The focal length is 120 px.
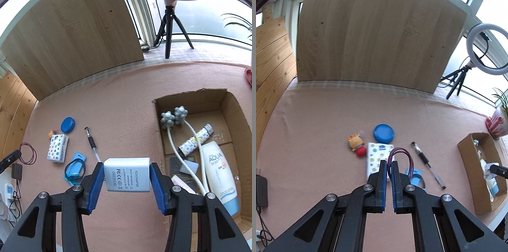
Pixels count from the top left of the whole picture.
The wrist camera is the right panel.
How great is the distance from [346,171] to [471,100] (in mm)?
782

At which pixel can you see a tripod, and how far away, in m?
(462,75), 0.420 m

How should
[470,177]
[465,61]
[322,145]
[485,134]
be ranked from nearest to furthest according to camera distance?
[322,145], [470,177], [485,134], [465,61]

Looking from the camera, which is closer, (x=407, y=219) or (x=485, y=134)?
(x=407, y=219)

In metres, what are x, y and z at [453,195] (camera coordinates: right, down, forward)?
(0.181, 0.177, 0.228)

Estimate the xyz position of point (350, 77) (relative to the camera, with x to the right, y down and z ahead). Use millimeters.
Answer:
(-113, -168, 385)

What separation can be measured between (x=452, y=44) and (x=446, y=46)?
0.026 meters

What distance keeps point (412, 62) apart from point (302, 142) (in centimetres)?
41.3

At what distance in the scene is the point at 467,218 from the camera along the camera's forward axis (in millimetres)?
37

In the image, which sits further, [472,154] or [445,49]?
[445,49]

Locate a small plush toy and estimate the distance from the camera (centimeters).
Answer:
[357, 145], 24.3 centimeters

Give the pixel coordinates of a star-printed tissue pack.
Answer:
[377,159]

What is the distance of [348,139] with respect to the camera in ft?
0.860

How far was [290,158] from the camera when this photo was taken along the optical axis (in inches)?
7.84

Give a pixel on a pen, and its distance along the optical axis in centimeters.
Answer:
(428, 164), 26.5 centimeters

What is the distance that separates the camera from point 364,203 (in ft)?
0.198

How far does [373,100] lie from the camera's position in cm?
35.5

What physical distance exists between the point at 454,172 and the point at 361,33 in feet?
1.607

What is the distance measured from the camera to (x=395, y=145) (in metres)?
0.281

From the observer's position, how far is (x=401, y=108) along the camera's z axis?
0.361 m

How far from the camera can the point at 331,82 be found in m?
0.369

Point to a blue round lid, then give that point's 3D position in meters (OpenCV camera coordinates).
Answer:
(384,133), at (0.004, 0.018, 0.278)

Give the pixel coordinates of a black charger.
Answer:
(258, 190)
